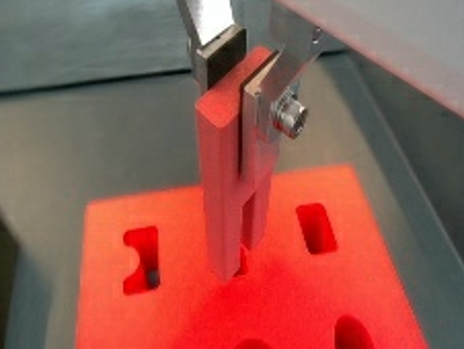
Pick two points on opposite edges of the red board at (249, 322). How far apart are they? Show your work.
Real size ≈ 23.1 cm
Edges: (79, 322), (415, 322)
Size in the image = 415 - 79 = 336 px
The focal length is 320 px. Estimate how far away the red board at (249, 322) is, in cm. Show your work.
Depth = focal length · real size / size in the image = 320 · 23.1 / 336 = 22.0 cm
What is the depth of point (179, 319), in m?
0.218
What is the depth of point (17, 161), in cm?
34.8
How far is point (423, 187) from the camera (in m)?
0.339
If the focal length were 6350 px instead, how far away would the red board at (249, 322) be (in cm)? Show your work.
Depth = focal length · real size / size in the image = 6350 · 23.1 / 336 = 436.6 cm
